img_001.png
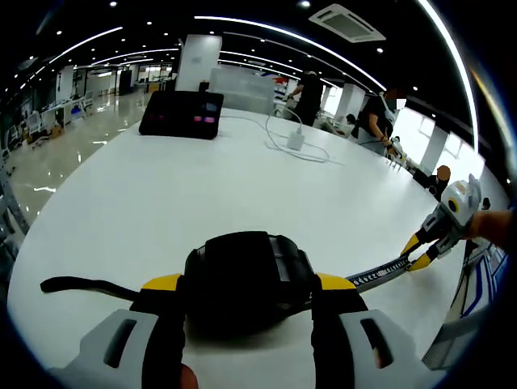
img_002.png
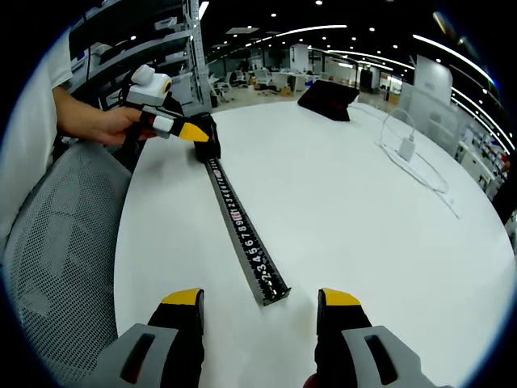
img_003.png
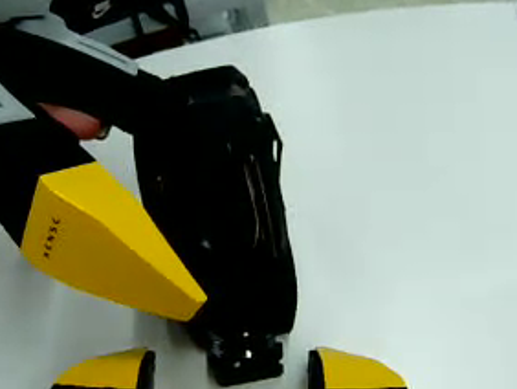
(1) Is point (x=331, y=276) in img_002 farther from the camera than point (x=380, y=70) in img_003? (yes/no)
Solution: no
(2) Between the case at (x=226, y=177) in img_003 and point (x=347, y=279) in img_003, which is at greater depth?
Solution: point (x=347, y=279) in img_003
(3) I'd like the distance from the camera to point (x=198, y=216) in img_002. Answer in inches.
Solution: 8.1
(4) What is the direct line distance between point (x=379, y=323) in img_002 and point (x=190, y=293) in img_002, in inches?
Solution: 6.6
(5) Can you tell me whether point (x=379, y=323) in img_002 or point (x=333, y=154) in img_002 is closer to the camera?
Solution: point (x=379, y=323) in img_002
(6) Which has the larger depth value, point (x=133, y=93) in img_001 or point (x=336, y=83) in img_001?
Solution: point (x=336, y=83) in img_001
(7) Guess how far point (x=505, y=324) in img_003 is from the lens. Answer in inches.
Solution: 5.0
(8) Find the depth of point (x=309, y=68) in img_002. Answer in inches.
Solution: 160.8
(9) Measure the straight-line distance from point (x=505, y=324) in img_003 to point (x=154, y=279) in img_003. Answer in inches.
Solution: 5.3
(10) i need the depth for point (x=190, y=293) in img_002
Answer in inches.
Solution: 3.6
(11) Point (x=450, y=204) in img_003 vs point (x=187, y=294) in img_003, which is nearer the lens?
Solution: point (x=187, y=294) in img_003
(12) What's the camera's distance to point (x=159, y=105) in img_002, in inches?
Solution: 9.2
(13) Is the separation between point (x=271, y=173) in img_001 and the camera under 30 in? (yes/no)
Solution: yes
